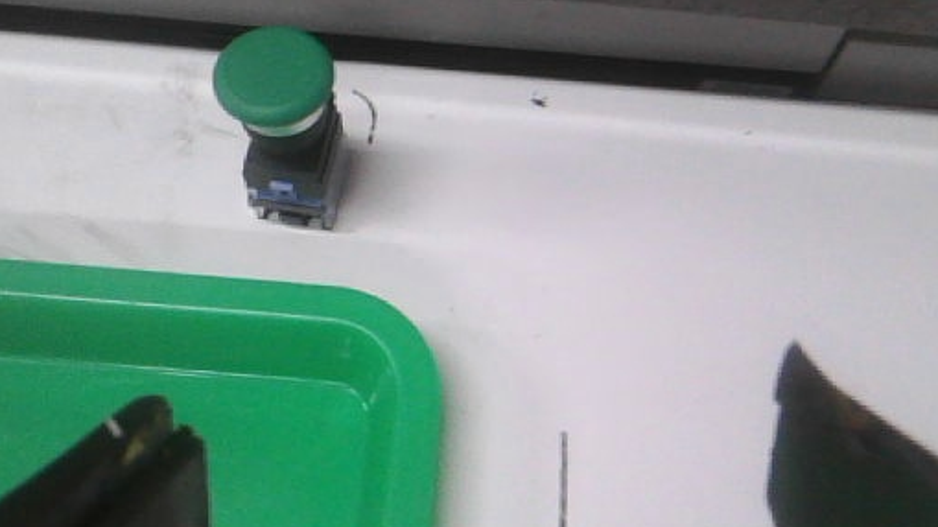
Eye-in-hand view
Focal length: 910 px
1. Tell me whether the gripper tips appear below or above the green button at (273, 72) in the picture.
Below
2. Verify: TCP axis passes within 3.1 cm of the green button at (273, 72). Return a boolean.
False
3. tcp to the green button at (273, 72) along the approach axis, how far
18.2 cm
